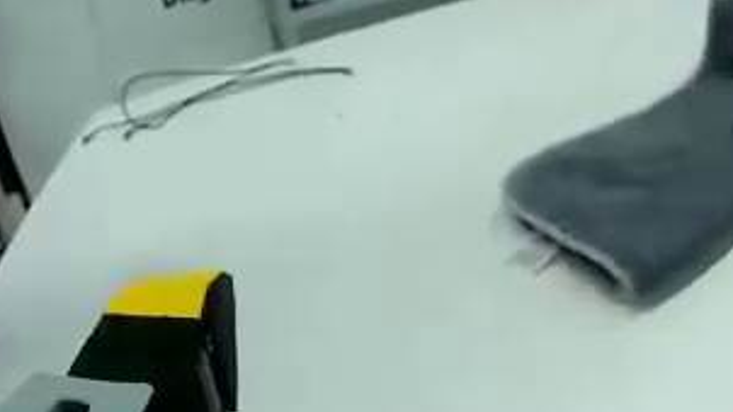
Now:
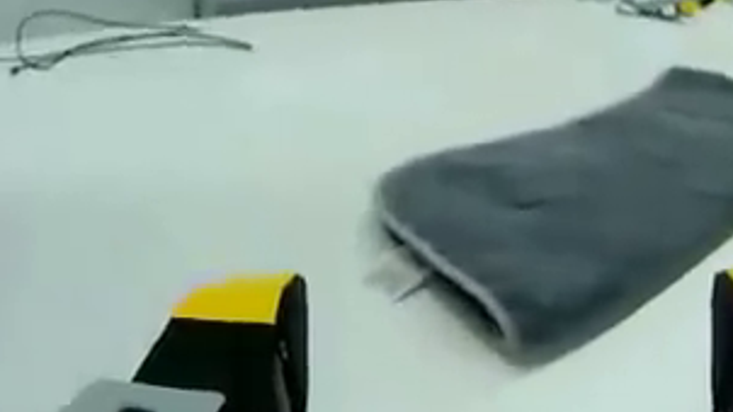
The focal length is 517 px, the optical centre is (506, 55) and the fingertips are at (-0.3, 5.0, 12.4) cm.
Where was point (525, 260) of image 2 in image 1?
[633, 226]
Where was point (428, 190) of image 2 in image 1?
[548, 182]
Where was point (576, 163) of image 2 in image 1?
[667, 141]
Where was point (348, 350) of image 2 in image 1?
[500, 320]
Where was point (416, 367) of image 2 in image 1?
[558, 323]
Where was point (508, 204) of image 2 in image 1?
[615, 184]
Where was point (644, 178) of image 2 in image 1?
[723, 144]
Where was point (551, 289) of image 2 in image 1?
[654, 246]
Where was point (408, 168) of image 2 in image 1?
[529, 166]
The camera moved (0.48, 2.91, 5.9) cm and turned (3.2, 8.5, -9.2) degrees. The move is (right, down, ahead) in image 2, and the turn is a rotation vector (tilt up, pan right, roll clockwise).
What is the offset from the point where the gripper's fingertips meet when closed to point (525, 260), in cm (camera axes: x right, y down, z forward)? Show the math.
Match in image 1: (633, 226)
Lens distortion: small
Without the rotation = (633, 226) rotated by (-3.2, -8.5, 9.2) degrees = (525, 267)
Shift in y = 267 - 260 = 7 px, too small to triangulate
Depth by eye ~ 23.2 cm
Right of the camera ~ 0.9 cm
Down from the camera ~ 9.8 cm
Offset = (right, down, depth) - fingertips = (0.9, 9.8, 23.2) - (-0.3, 5.0, 12.4) = (1.2, 4.8, 10.8) cm
Would closing now pinch that exact spot? no
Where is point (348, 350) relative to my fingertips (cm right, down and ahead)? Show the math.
Match in image 1: (500, 320)
Lens distortion: too large to triangulate
Depth by eye ~ 19.1 cm
Right of the camera ~ -6.9 cm
Down from the camera ~ 12.9 cm
Offset = (right, down, depth) - fingertips = (-6.9, 12.9, 19.1) - (-0.3, 5.0, 12.4) = (-6.6, 7.9, 6.7) cm
Would closing now pinch that exact spot? no
